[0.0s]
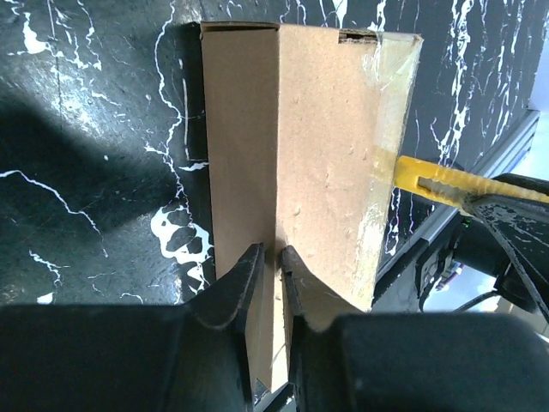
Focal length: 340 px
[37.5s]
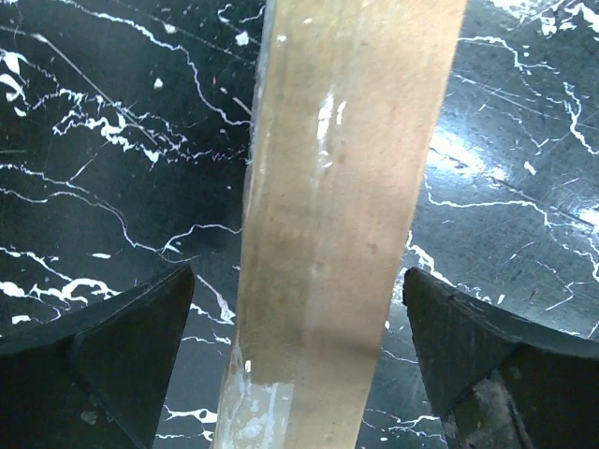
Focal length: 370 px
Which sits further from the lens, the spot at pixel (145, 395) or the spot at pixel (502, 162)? the spot at pixel (502, 162)
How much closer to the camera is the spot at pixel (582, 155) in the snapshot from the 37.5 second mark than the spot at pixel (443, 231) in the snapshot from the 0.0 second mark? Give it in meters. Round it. 0.24 m
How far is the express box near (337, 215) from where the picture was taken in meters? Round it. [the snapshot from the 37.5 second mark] 0.11 m
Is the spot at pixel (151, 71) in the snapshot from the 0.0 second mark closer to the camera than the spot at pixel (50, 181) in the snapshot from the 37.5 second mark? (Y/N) Y
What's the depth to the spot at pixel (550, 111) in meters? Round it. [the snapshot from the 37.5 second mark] 0.19 m
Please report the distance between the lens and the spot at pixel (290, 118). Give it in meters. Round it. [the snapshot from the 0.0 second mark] 0.12 m
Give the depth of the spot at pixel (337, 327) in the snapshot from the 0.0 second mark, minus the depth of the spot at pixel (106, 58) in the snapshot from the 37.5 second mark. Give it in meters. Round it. -0.14 m
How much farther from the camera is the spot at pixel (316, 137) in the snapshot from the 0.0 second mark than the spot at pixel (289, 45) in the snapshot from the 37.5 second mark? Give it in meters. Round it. 0.04 m
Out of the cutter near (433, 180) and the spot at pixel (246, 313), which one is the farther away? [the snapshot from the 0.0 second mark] the cutter near (433, 180)
